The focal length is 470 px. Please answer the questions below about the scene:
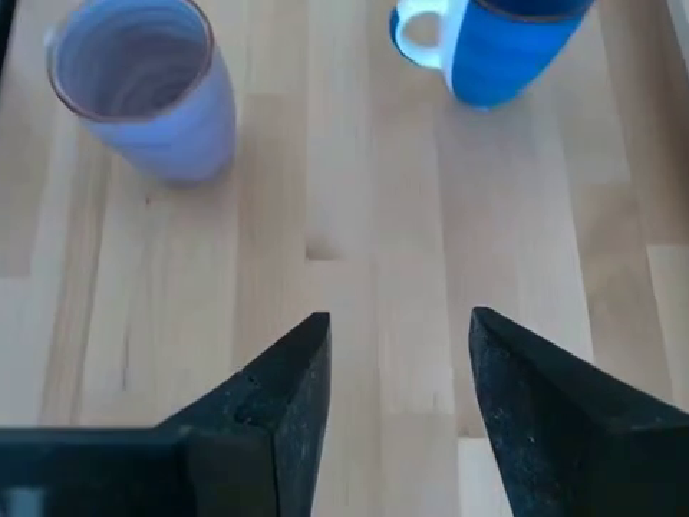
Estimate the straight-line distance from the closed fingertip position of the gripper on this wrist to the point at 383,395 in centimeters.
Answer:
19.5

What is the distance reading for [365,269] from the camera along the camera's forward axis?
0.315 metres

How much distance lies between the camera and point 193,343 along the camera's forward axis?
0.302 metres

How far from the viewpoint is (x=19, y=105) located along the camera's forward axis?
0.355 meters

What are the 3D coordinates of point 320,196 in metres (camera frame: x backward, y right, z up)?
(-0.330, -0.016, 0.044)

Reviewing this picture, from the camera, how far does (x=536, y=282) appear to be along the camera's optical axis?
0.311m

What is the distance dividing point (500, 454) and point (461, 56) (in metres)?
0.256

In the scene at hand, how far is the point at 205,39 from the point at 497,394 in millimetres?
235

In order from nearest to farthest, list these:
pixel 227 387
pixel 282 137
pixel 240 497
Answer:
pixel 240 497
pixel 227 387
pixel 282 137

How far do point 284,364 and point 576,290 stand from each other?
0.284 meters

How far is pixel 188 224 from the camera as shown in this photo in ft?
1.067

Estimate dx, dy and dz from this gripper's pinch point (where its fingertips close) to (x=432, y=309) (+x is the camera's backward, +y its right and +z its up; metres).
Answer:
(-0.198, 0.045, -0.015)

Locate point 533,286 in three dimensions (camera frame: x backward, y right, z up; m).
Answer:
(-0.310, 0.127, -0.019)

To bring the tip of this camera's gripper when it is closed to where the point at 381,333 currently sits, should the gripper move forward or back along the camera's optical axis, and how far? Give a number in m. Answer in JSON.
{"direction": "forward", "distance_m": 0.193}

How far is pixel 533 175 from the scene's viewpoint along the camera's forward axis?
0.333 meters

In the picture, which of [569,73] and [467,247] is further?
[569,73]

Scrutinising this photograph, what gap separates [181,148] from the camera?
0.860 feet

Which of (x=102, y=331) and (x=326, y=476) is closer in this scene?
(x=326, y=476)

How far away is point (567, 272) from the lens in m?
0.312

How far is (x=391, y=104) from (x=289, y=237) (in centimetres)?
12.8

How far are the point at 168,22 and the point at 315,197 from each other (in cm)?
13.6

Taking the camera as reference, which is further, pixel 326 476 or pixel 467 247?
pixel 467 247

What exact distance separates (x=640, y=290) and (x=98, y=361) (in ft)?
1.179

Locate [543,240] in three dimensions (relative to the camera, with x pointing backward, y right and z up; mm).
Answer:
(-319, 137, 12)

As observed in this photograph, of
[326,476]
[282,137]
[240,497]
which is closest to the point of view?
[240,497]

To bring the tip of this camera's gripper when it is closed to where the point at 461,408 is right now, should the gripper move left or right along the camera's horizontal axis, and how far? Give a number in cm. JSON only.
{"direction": "right", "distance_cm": 6.0}

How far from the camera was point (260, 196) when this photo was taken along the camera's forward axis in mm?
330
